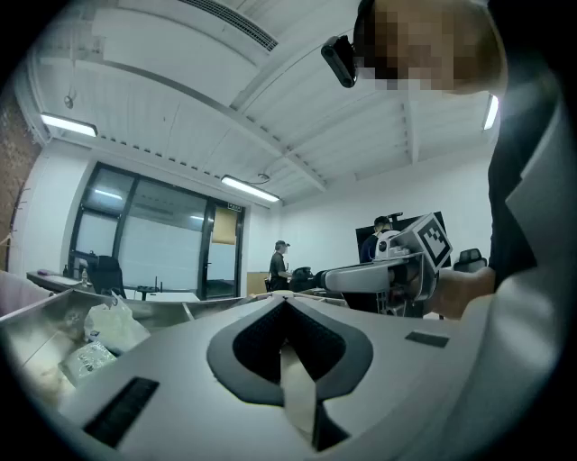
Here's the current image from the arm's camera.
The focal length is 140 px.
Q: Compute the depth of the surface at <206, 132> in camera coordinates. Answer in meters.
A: 1.533
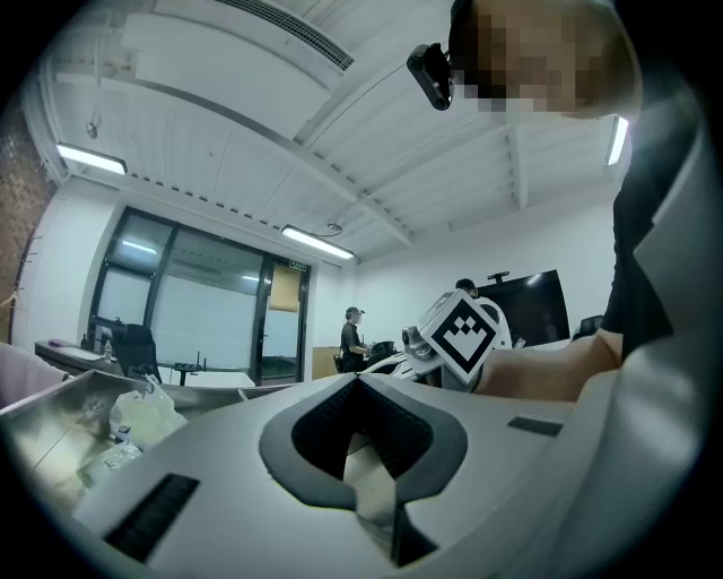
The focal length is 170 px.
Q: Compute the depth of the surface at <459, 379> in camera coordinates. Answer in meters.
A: 0.130
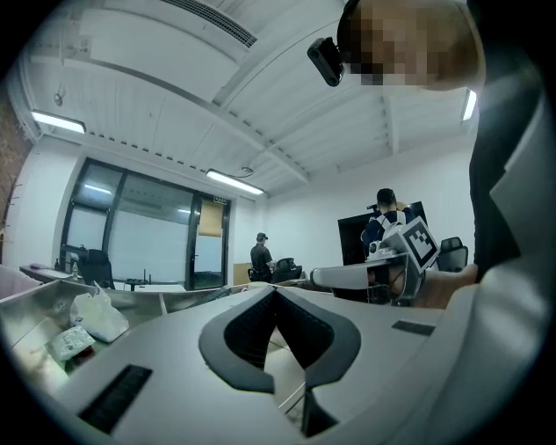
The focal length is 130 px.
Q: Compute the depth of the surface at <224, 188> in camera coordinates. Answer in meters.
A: 2.929
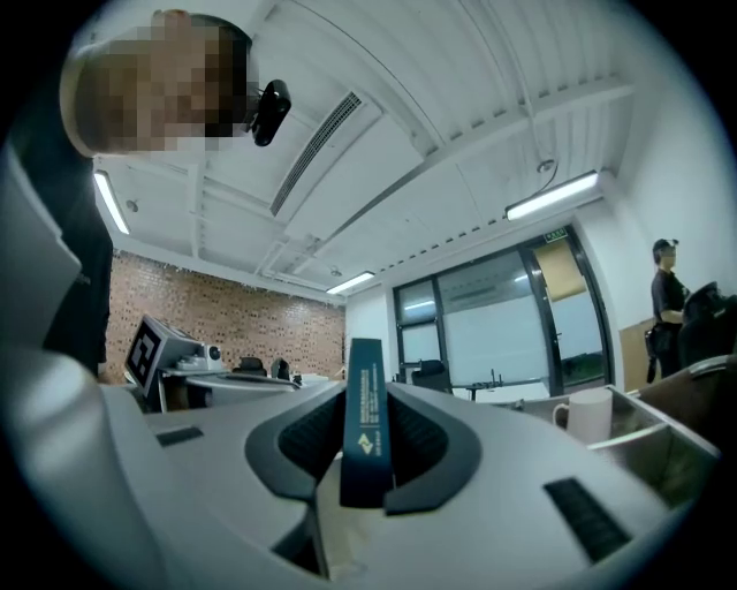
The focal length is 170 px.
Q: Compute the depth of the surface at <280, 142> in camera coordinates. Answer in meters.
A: 1.138
